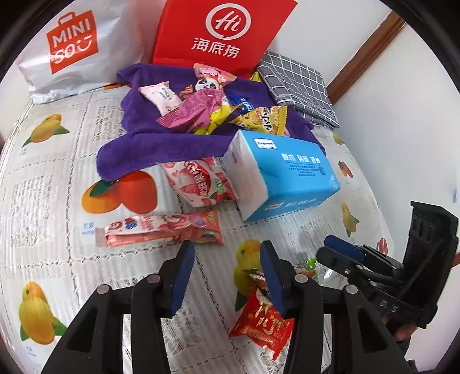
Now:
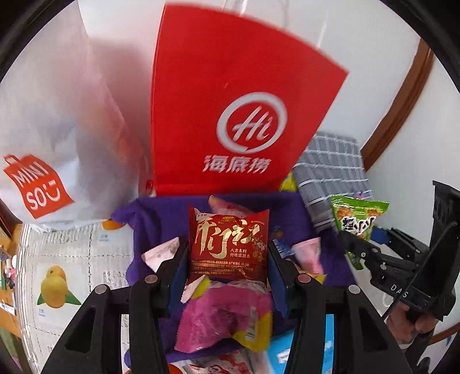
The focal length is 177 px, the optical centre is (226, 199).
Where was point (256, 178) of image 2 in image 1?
[229, 61]
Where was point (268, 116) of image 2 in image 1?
[238, 17]
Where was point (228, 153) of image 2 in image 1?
[210, 37]
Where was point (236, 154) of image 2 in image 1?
[215, 40]
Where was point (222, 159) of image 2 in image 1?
[205, 42]
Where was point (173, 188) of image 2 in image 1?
[167, 61]
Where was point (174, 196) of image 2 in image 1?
[167, 66]
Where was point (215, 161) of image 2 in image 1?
[201, 42]
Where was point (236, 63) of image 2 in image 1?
out of view
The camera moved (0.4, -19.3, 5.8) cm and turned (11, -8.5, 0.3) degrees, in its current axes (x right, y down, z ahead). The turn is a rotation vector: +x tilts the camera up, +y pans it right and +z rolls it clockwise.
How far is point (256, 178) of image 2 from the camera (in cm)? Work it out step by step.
Same point in image 1: (229, 61)
Lens distortion: too large to triangulate
Estimated depth ≈ 27.7 cm
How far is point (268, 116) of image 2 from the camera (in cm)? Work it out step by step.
Same point in image 1: (238, 17)
Lens distortion: too large to triangulate
Estimated depth ≈ 18.4 cm
